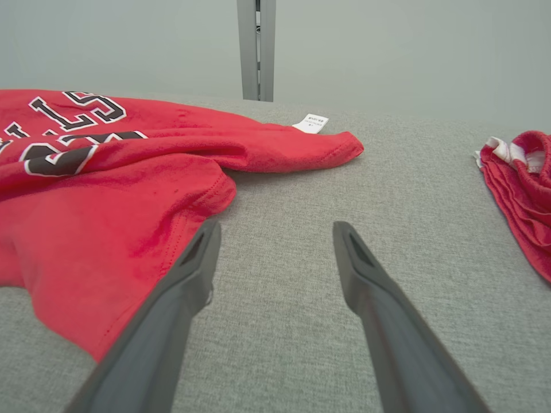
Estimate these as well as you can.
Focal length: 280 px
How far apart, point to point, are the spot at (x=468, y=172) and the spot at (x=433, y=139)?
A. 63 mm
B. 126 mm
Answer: A
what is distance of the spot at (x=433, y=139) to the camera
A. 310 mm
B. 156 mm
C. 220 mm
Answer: A
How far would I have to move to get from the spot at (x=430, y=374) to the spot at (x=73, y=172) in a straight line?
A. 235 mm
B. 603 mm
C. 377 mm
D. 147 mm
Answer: A
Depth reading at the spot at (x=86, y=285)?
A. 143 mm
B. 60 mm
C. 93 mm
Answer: A
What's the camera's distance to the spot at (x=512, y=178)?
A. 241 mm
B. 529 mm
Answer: A
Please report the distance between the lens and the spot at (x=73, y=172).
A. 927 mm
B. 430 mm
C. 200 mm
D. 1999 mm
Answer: C
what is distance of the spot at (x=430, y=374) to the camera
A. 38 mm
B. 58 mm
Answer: B
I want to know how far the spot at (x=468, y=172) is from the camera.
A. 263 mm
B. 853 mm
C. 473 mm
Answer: A
